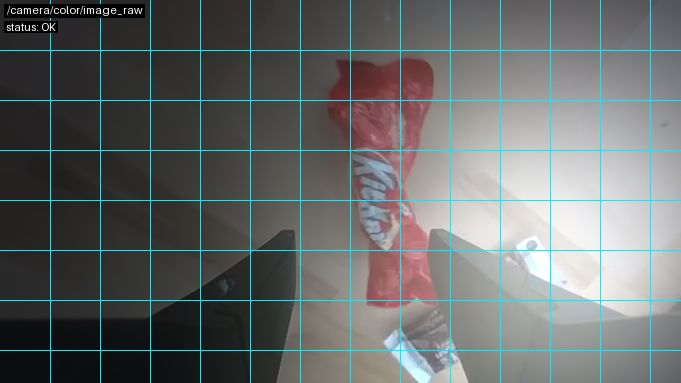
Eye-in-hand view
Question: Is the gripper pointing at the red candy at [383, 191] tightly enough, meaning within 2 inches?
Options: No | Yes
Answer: Yes

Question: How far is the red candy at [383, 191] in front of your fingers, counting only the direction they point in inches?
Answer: 0.2 inches.

